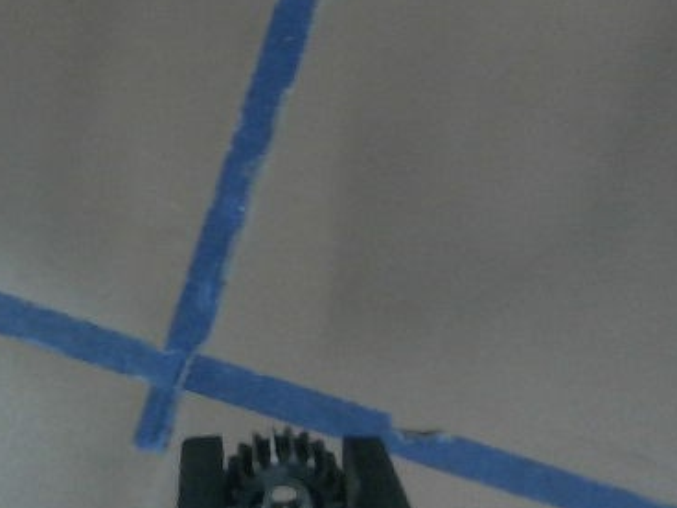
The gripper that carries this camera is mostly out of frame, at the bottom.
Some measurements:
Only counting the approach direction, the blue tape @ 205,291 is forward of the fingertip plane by 6 cm.
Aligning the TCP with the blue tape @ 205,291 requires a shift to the left.
